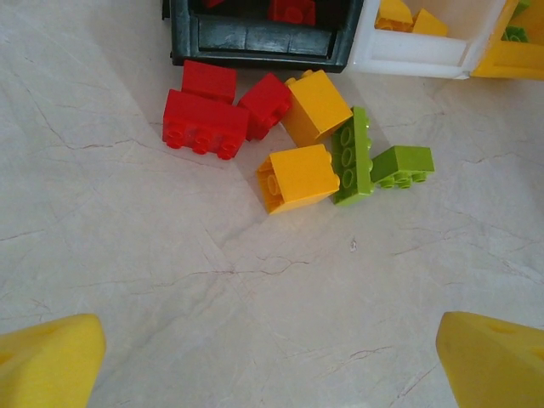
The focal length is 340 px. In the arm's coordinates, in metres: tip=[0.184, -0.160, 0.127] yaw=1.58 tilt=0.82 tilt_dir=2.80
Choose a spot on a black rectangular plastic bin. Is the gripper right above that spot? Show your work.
Black rectangular plastic bin: at (255, 38)
Going straight down, the gripper lands at: (203, 319)
Gap right in the picture: about 0.018 m
Gap up in the picture: about 0.169 m
Picture right, in the arm's axes = (cos(yaw), sin(yaw)) = (cos(1.58), sin(1.58)) = (-0.009, 1.000)
Picture up, in the arm's axes = (-sin(yaw), cos(yaw)) = (-1.000, -0.009)
Move = gap right * picture right + gap up * picture up = 0.018 * (-0.009, 1.000) + 0.169 * (-1.000, -0.009) = (-0.169, 0.016) m
New position = tip + move = (0.184, -0.160) + (-0.169, 0.016) = (0.015, -0.144) m
Length of the move = sqrt((-0.169)^2 + 0.016^2) = 0.170 m
Lined up (within 0.02 m)? 0.170 >= 0.02, so no
